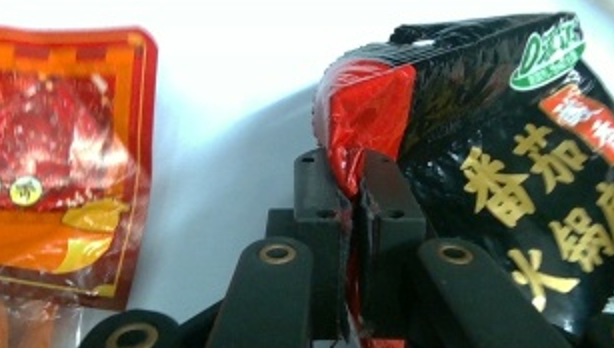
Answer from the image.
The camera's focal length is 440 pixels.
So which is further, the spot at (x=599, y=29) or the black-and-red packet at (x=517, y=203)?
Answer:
The spot at (x=599, y=29).
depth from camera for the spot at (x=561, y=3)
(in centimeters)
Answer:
24 cm.
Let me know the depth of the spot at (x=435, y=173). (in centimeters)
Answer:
12 cm.
